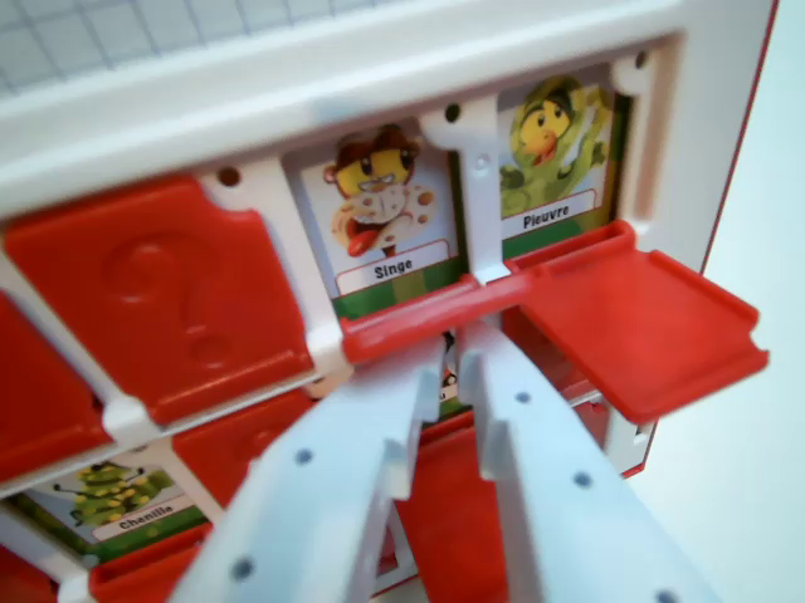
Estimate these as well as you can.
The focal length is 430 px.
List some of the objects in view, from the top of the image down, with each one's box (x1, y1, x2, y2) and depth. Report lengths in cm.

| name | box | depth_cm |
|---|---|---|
| grid paper | [0, 0, 402, 98] | 4.2 |
| animal picture card | [498, 65, 629, 259] | 7.3 |
| animal picture card | [284, 119, 462, 319] | 6.9 |
| animal picture card | [5, 454, 208, 567] | 8.6 |

